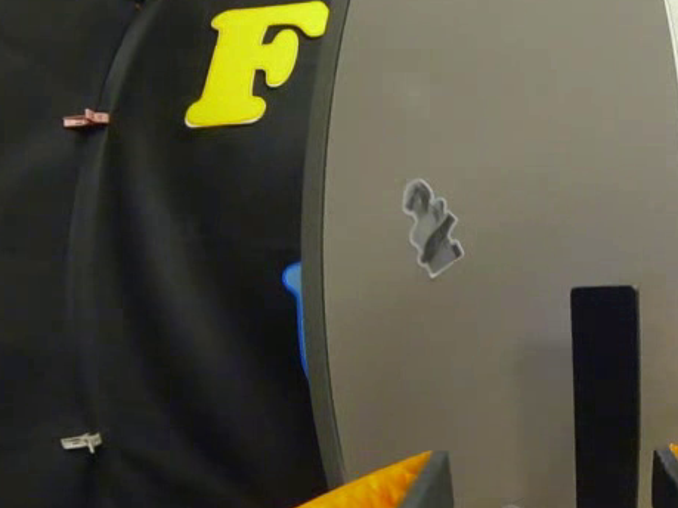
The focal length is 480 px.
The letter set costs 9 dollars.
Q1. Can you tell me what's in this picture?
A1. A yellow letter F and two small clips sit on black fabric beside a grey-beige surface with a small grey cutout and a black bar, with orange-padded gripper parts at the bottom edge.

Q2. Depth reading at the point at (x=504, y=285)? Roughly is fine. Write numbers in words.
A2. Two hundred twenty-eight millimetres.

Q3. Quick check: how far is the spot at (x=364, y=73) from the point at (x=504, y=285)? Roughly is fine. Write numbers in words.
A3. Two hundred twelve millimetres.

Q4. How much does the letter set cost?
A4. The letter set costs 9 dollars.

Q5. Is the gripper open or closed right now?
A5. It looks open.

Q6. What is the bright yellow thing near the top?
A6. It is a letter F.

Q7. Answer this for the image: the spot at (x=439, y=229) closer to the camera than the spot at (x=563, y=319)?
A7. Nope.

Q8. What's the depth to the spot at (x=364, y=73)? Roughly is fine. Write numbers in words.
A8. Three hundred thirty-two millimetres.

